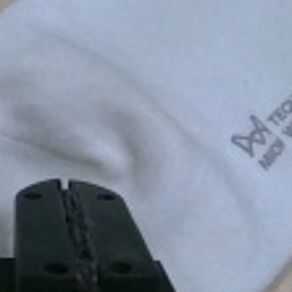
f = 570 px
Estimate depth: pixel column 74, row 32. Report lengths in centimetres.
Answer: 12.5 cm.
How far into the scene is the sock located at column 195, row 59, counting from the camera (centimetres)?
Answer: 13.7 cm, roughly.
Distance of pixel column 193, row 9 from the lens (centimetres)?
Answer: I'd say 14.7 cm.
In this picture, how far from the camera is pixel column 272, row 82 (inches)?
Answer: Estimated at 5.5 in.
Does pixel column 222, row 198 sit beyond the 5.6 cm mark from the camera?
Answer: Yes
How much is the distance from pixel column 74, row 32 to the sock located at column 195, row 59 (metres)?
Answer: I'd say 0.029 m.
